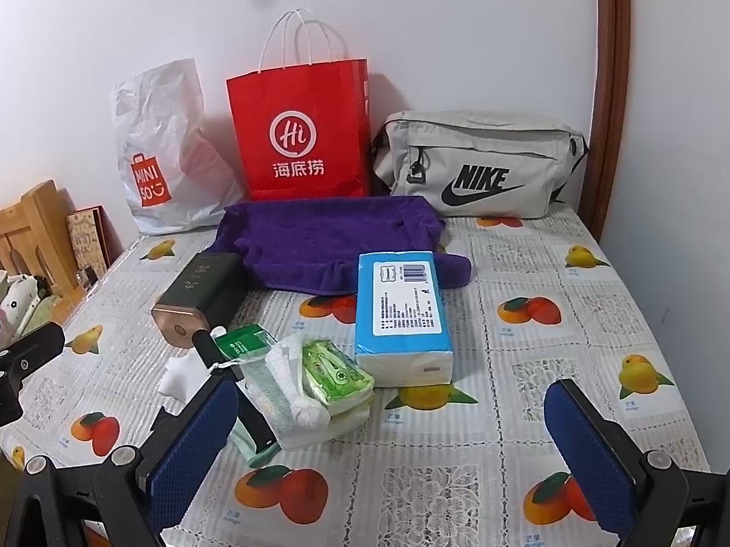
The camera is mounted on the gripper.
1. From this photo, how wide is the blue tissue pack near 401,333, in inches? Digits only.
3.4
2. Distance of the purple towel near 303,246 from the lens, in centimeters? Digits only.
55.6
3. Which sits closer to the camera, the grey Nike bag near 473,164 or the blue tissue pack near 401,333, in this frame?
blue tissue pack
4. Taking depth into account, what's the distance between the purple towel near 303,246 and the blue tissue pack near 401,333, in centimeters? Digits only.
28.8
